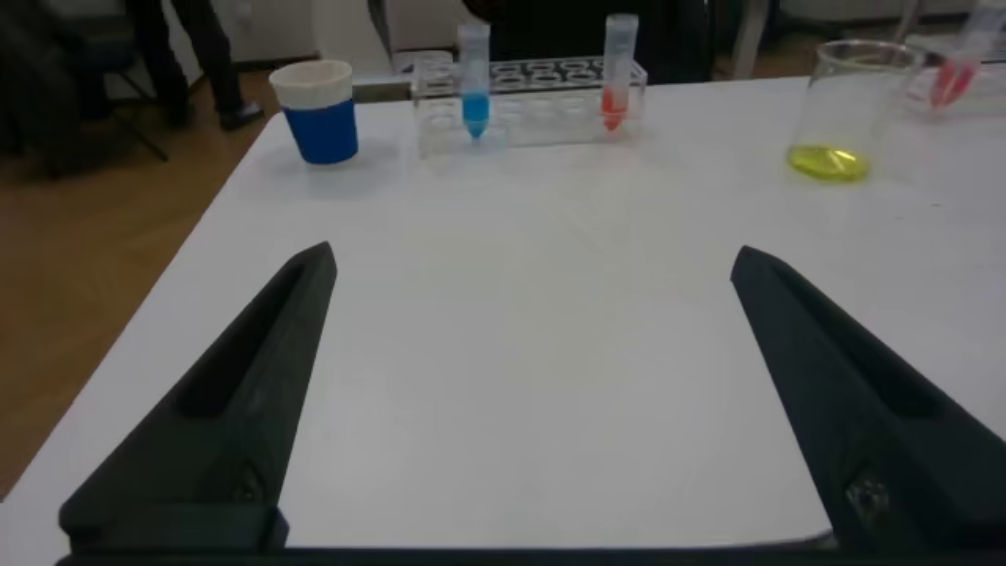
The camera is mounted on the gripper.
- What is the longest dimension of the cup at (330, 140)? I need it in millimeters. A rough figure will do.
- about 106 millimetres
- What's the actual width across the cup at (330, 140)? I need it in millimeters. A rough figure will do.
- about 64 millimetres
- Say the depth of the cup at (330, 140). I need it in millimeters. A rough figure will do.
- about 508 millimetres
